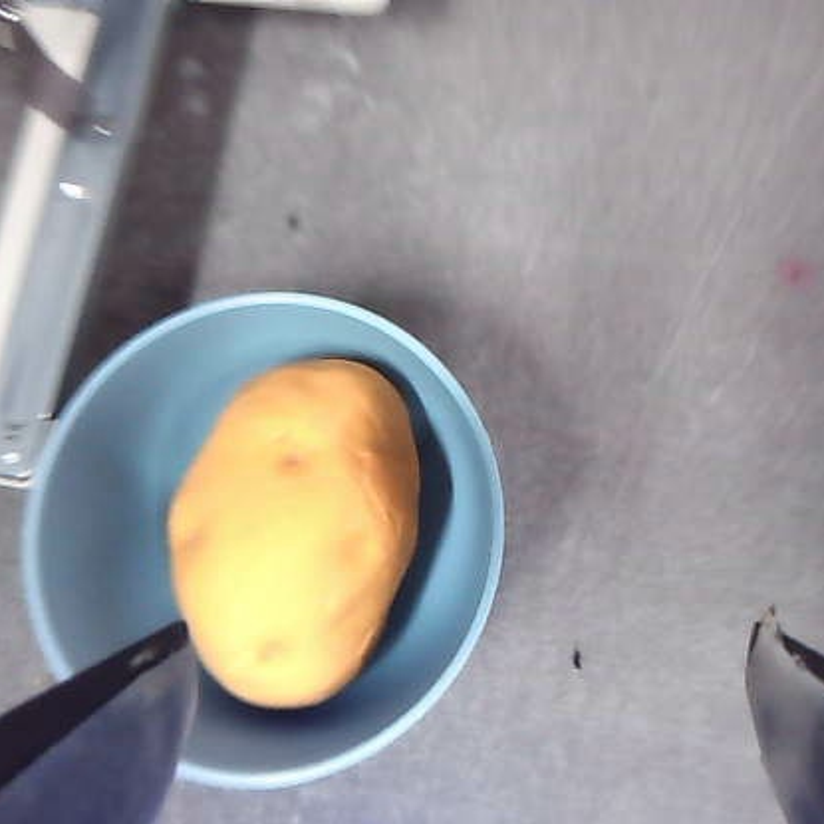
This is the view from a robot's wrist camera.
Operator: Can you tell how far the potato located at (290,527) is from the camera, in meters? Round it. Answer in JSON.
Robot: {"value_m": 0.22}
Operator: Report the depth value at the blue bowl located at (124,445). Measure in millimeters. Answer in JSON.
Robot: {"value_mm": 251}
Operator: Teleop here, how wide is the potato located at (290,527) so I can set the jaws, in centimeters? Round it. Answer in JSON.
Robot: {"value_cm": 6}
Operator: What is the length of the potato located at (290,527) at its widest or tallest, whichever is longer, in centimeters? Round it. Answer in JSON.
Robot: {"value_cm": 9}
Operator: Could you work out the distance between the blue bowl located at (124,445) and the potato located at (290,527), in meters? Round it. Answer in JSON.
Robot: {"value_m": 0.07}
